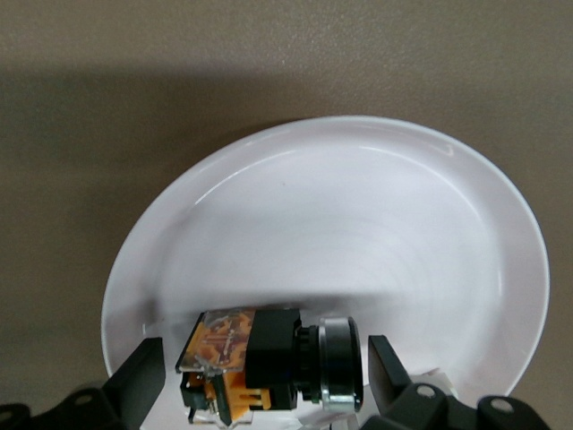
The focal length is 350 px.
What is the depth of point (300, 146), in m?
0.127
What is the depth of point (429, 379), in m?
0.173
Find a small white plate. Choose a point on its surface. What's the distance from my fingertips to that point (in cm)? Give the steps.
Where the fingertips would meet: at (265, 342), depth: about 16.4 cm
Small white plate: at (374, 219), depth: about 14.4 cm
Ahead = object depth - fingertip depth = 14.4 - 16.4 = -2.0 cm
Right of the fingertips: about 4.7 cm
Down from the fingertips: about -5.8 cm
Total distance = sqrt(ahead^2 + right^2 + down^2) = sqrt((-2.0)^2 + 4.7^2 + (-5.8)^2) = 7.7 cm
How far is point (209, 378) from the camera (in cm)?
12.4
